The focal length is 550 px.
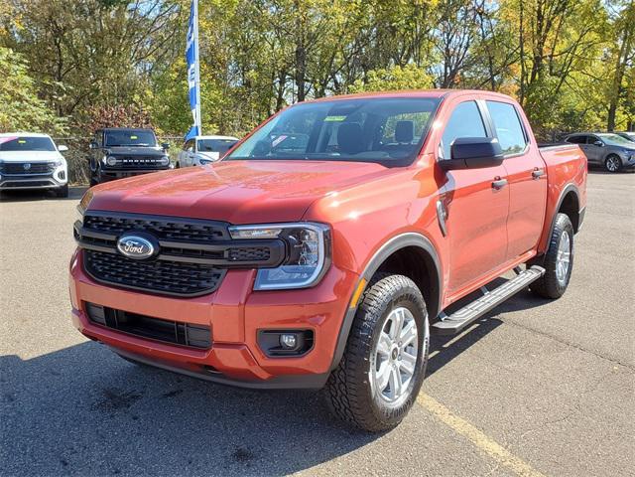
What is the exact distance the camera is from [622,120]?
45.1 meters

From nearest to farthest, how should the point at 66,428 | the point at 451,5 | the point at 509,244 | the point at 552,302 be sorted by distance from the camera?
the point at 66,428 → the point at 509,244 → the point at 552,302 → the point at 451,5

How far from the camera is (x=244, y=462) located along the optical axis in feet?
9.08

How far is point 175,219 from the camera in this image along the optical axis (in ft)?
8.77

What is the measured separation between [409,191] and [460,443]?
140 centimetres

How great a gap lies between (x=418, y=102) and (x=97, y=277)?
8.04 ft

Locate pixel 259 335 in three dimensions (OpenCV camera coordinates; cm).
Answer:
(-27, 45, 254)

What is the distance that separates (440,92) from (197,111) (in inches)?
549

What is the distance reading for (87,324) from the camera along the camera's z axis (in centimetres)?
308

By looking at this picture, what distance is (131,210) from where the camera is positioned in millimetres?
2838

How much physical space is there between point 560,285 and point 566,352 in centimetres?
141

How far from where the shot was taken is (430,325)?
3.47 meters

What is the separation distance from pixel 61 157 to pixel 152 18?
14.0 meters

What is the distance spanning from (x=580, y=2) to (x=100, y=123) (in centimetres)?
2441

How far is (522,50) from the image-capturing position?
30312 millimetres

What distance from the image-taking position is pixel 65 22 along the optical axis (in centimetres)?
2270

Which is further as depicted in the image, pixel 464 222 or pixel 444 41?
pixel 444 41

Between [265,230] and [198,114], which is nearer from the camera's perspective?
[265,230]

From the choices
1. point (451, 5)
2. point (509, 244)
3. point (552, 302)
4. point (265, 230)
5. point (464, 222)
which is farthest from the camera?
point (451, 5)

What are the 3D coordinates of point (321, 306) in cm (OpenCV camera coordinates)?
(2, 31, 252)

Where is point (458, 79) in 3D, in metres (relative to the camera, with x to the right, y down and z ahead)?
(9.25, -10.42, 36.03)

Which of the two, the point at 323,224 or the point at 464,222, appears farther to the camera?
the point at 464,222

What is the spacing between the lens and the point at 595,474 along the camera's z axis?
2.68 metres
